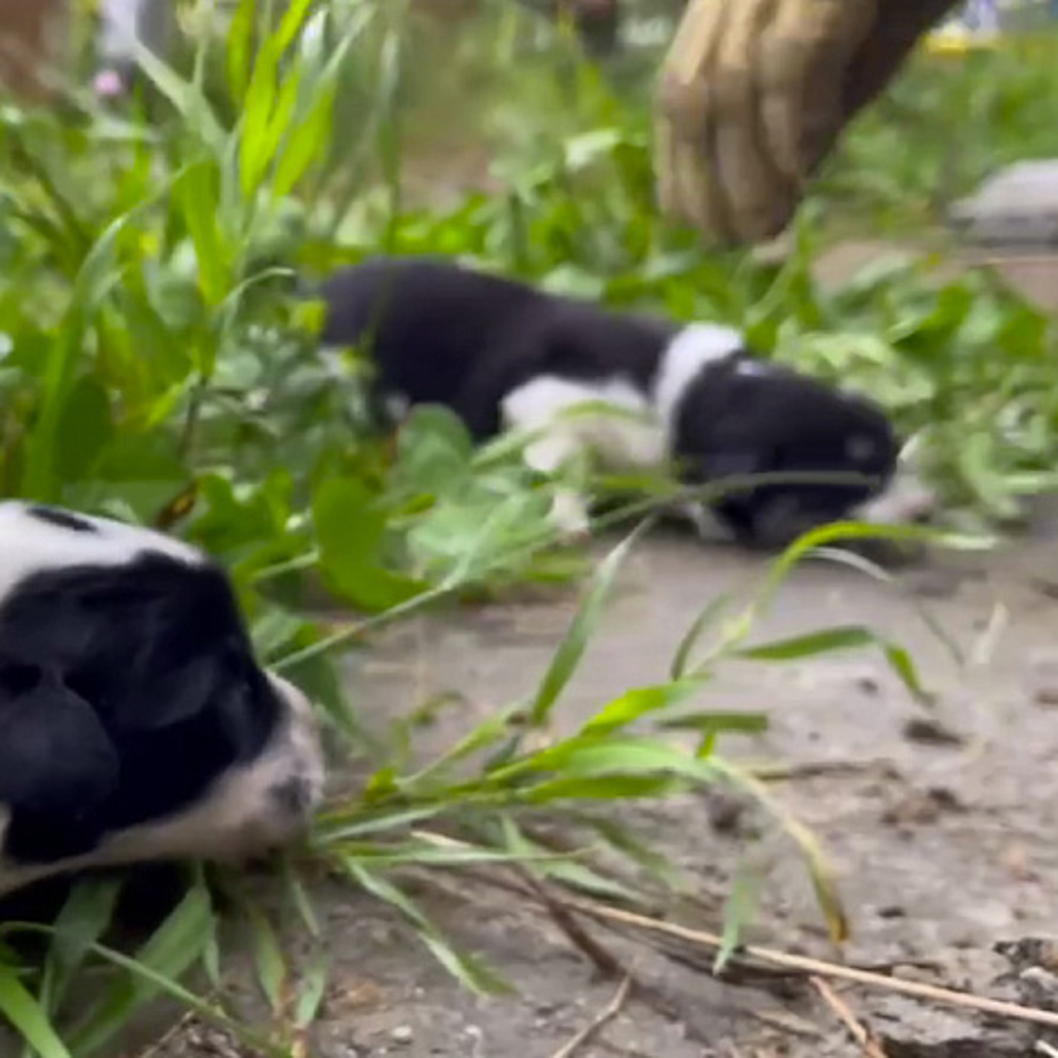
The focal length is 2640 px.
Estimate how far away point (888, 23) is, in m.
0.779
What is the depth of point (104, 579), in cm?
56.3
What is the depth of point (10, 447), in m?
0.661
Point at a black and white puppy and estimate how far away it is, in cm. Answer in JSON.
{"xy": [633, 375], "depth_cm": 90.2}
